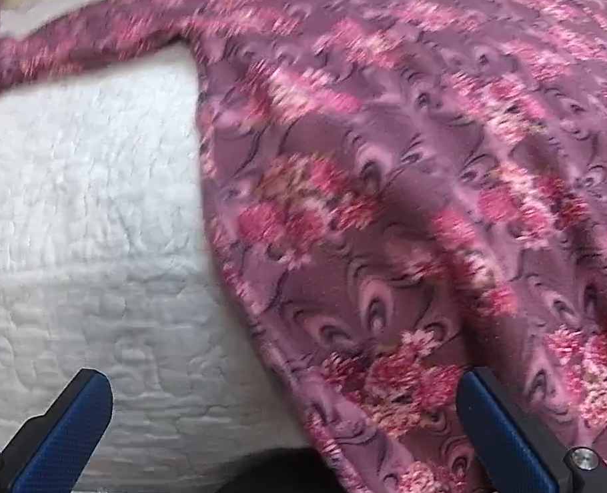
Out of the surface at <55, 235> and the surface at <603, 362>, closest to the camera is the surface at <603, 362>.
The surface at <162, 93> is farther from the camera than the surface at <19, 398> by 6 centimeters.
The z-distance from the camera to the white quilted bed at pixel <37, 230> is 21 centimeters.
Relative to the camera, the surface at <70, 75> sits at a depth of 26 centimeters.
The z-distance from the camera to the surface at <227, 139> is 21 centimeters.
